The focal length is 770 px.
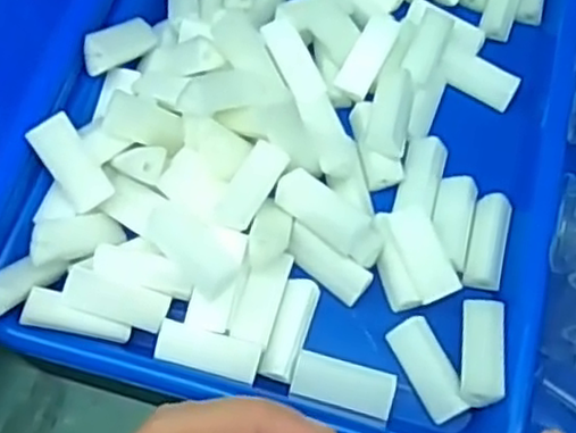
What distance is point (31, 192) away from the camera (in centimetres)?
36.8

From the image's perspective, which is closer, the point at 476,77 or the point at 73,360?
the point at 73,360

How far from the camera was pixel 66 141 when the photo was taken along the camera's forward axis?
0.358 m

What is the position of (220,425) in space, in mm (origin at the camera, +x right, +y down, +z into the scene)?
(-19, 59, 224)

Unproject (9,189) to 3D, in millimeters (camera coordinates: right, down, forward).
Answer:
(-127, -13, 354)

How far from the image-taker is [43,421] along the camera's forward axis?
35.8cm

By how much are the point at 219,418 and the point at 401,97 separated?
21.4 cm

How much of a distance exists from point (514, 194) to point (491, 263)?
0.043 m

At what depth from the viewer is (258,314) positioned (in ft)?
1.173

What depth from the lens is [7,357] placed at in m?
0.373

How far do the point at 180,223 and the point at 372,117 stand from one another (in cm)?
11.2

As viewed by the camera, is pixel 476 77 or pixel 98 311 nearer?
pixel 98 311

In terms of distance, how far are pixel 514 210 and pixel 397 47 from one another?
10.9 centimetres

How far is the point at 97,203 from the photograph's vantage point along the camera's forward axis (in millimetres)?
367

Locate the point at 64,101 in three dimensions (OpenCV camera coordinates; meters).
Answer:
(-0.112, -0.057, 0.383)

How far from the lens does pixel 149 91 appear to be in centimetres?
39.3

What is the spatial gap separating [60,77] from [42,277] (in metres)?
0.101

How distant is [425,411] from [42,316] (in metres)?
0.175

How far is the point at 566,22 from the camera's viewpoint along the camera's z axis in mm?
415

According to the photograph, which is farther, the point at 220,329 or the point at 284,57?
the point at 284,57

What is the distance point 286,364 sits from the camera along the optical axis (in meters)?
0.349
